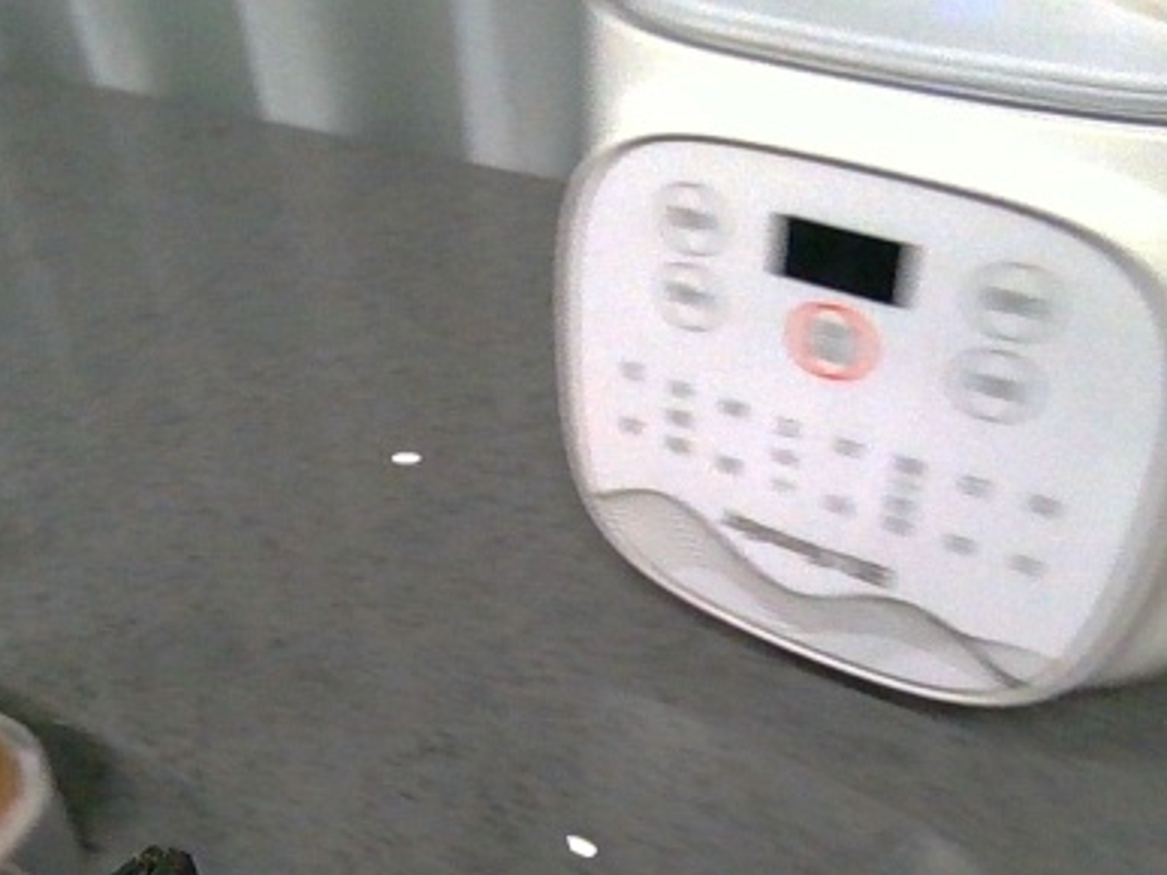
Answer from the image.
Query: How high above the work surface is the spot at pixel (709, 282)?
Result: Around 120mm.
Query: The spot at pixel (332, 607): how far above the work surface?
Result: Around 0mm.
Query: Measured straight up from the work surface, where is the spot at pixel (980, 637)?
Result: Around 48mm.
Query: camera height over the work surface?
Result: Around 249mm.
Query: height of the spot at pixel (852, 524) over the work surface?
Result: Around 69mm.
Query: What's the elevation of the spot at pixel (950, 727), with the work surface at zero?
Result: Around 0mm.
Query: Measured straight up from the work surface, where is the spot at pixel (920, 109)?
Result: Around 163mm.
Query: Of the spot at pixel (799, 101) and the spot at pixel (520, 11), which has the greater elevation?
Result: The spot at pixel (799, 101).
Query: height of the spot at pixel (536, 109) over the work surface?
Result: Around 32mm.
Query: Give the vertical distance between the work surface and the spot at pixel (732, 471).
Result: Around 72mm.
